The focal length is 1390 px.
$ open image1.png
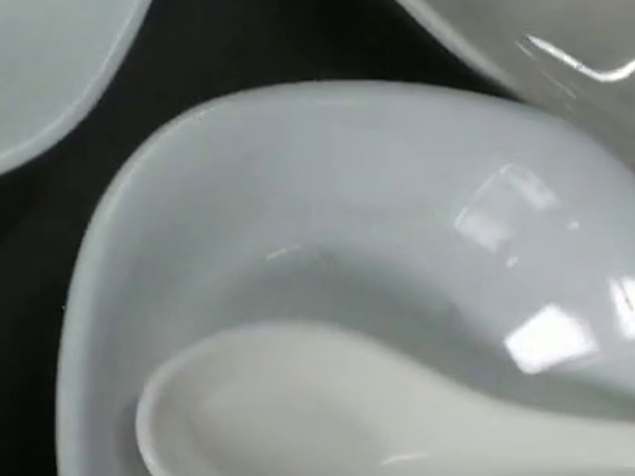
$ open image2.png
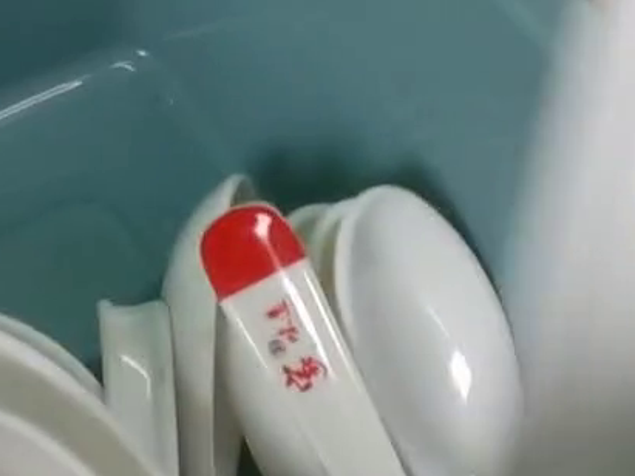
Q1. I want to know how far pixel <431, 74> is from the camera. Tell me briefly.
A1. Around 28 cm.

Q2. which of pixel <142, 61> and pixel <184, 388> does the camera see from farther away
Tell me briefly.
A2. Farther: pixel <142, 61>

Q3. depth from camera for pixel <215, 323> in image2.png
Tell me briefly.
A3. It's about 26 cm away.

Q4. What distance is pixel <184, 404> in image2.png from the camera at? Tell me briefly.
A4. The depth is 25 cm.

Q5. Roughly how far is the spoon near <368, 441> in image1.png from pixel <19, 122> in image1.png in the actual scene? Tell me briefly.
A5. Estimated: 9 cm.

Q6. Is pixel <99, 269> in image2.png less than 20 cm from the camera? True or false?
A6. false

